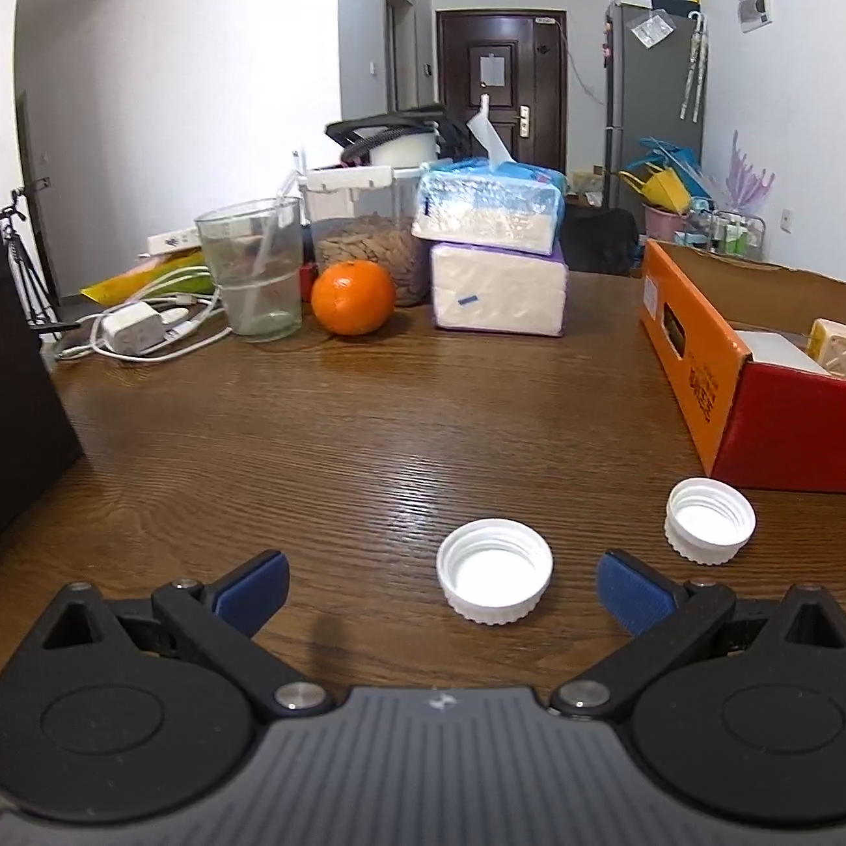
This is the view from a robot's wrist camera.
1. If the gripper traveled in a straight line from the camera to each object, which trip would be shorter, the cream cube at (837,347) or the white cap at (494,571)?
the white cap
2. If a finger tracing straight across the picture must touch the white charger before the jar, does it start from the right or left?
left
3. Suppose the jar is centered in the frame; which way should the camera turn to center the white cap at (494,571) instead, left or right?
right
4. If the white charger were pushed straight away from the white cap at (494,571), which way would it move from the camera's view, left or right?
left
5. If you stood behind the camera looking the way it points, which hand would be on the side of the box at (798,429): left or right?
right
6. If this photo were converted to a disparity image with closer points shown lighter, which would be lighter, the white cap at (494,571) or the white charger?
the white cap
